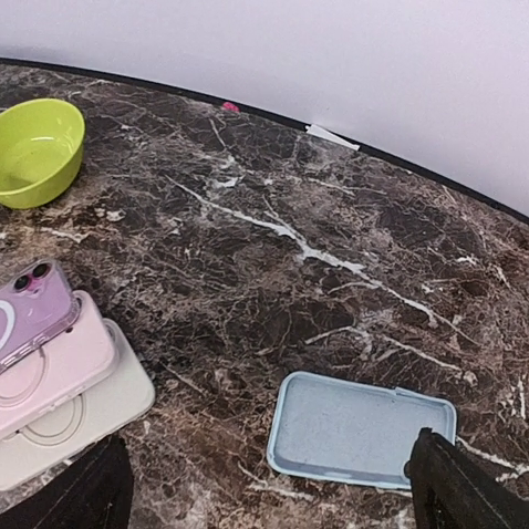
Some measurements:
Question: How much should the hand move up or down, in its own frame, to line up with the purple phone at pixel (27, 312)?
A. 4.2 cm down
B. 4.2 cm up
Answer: A

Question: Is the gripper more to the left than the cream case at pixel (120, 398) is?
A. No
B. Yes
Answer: A

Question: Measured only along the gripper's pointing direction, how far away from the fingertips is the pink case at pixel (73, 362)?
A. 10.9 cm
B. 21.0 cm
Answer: A

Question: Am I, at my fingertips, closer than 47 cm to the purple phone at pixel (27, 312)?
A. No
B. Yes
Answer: B

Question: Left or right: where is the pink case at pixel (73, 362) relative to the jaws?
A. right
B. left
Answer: B

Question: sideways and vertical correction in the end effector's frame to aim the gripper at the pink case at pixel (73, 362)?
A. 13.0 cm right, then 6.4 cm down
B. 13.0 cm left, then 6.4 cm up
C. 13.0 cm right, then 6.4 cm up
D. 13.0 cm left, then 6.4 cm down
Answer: D

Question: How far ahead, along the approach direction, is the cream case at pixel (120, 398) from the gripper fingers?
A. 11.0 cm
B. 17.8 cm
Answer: A

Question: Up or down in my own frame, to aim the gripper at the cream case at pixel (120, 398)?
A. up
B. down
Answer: B

